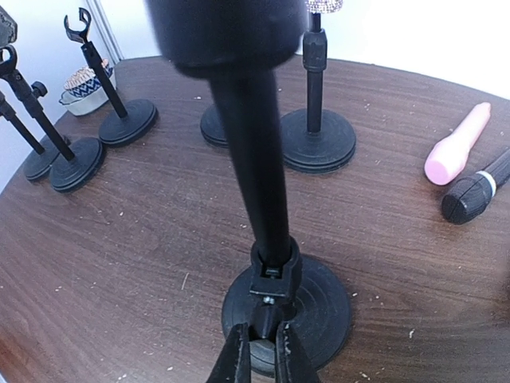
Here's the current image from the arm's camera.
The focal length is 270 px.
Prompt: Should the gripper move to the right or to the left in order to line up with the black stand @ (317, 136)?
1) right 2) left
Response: 1) right

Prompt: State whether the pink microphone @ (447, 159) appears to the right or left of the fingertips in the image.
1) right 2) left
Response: 1) right

